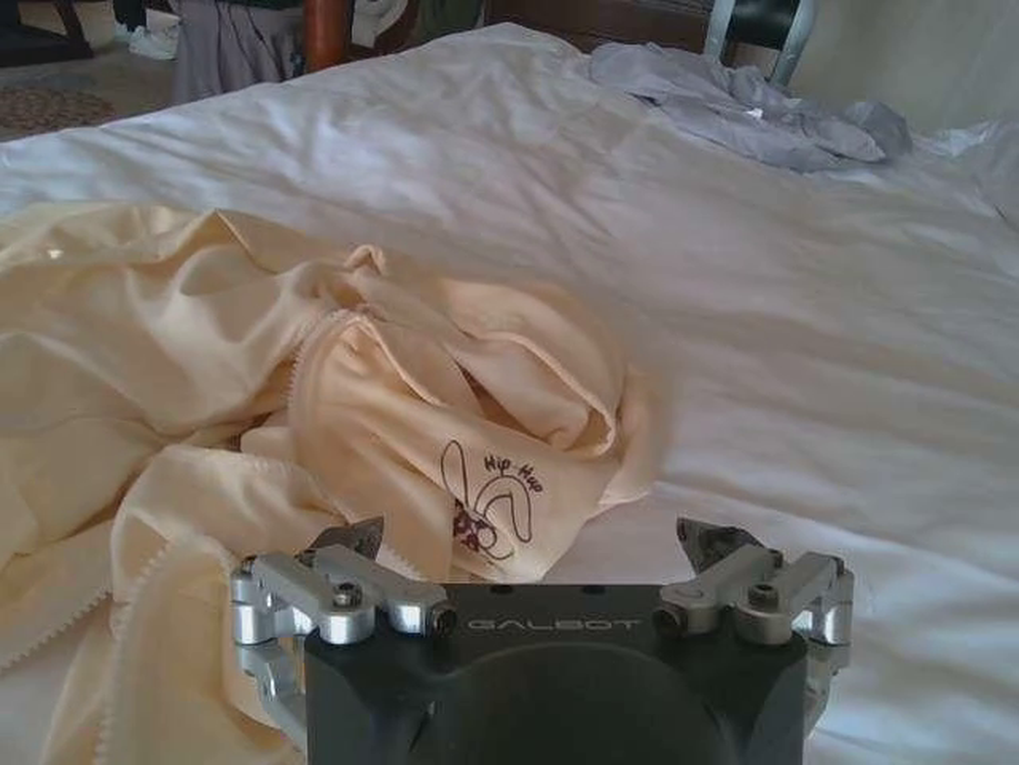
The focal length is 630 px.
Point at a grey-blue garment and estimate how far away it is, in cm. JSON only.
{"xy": [730, 107], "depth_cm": 104.3}
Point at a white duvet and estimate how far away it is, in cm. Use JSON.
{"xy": [825, 322], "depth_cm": 54.0}
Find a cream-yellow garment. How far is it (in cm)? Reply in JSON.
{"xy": [228, 386], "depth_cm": 30.0}
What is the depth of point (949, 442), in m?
0.41
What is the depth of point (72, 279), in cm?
31.8
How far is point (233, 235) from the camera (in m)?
0.36
